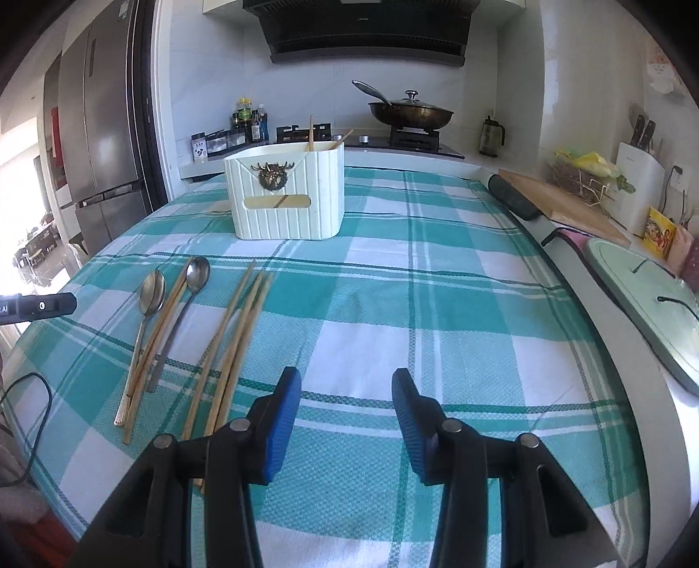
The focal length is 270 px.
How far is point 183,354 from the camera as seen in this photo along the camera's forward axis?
20.7cm

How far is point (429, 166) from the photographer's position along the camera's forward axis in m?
0.668

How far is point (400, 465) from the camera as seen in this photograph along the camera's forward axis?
0.462ft

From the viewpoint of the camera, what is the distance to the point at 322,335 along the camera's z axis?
0.750ft

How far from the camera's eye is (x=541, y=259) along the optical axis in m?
0.319

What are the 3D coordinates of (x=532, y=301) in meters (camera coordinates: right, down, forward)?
(0.219, -0.001, 0.258)

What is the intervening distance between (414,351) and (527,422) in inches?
4.42

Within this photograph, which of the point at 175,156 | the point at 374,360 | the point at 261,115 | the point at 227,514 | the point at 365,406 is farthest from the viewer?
the point at 261,115

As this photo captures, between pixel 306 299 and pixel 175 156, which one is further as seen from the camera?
pixel 175 156

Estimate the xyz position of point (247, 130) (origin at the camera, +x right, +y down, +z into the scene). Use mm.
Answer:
(-472, -825, 1039)

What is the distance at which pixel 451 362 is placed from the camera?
0.204 metres

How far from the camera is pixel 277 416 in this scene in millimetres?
82

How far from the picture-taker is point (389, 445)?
0.501ft

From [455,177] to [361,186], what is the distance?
0.310 m

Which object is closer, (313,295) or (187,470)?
(187,470)

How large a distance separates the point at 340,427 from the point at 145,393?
16.5 cm

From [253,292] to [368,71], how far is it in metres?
1.255

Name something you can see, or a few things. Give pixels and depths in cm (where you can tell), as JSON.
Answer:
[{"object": "cutting board", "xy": [563, 206], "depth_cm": 33.7}, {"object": "chopsticks", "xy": [241, 323], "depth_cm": 23.6}, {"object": "lidded wok", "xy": [411, 114], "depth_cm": 72.0}, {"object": "fridge", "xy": [101, 144]}]
